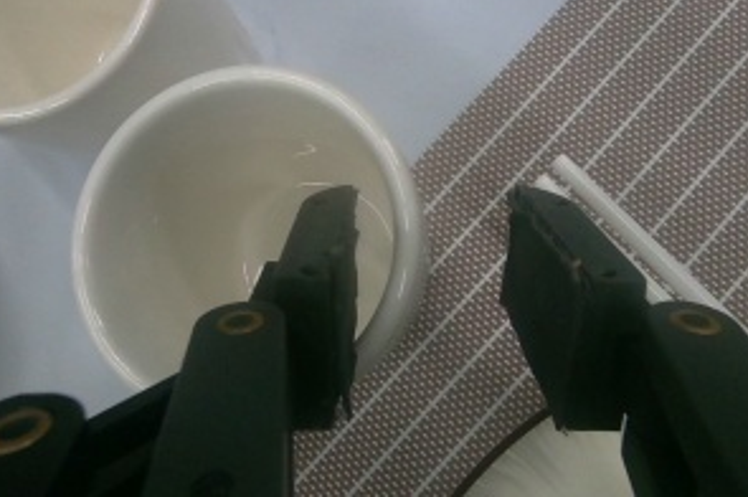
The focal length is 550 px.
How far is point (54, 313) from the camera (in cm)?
16.9
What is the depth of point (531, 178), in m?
0.161
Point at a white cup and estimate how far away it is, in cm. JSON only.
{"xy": [249, 135], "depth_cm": 11.6}
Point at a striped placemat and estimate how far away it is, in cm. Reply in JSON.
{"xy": [716, 74], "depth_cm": 16.0}
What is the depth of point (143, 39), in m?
0.107
